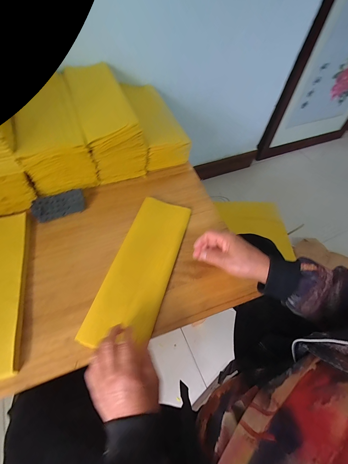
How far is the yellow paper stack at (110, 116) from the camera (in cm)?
55.5
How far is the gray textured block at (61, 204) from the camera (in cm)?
47.4
